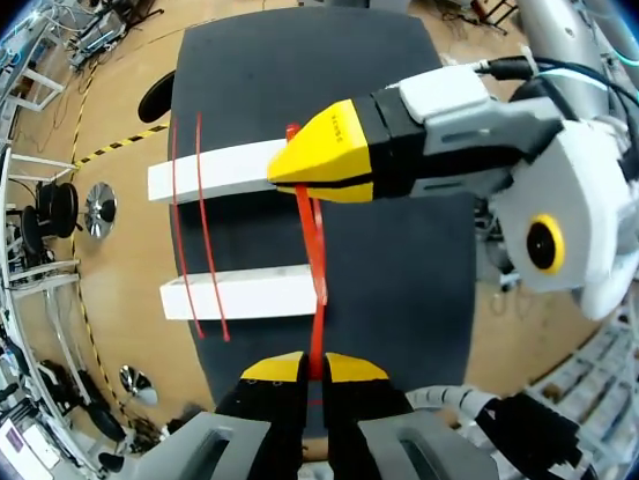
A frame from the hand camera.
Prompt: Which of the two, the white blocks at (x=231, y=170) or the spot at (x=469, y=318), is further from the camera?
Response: The spot at (x=469, y=318).

